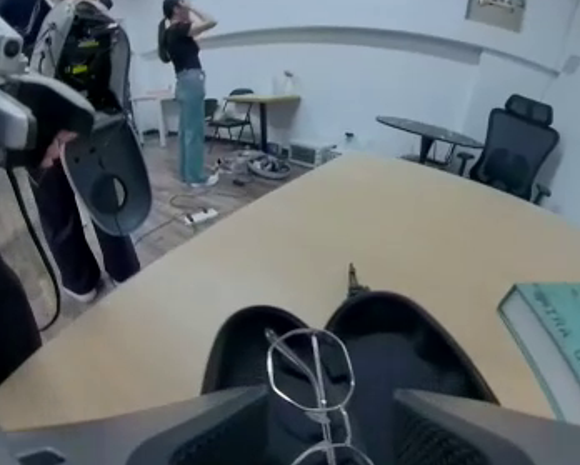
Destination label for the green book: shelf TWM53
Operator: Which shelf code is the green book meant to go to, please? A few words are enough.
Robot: Shelf TWM53
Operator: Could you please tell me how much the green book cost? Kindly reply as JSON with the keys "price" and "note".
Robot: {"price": null, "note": "The book's price can't be told from the photo."}
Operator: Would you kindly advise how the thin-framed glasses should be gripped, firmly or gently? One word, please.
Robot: Gently
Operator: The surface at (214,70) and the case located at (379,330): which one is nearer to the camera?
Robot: The case located at (379,330)
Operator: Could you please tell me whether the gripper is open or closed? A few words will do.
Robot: It is open.
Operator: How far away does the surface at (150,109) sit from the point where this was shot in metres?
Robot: 4.16 meters
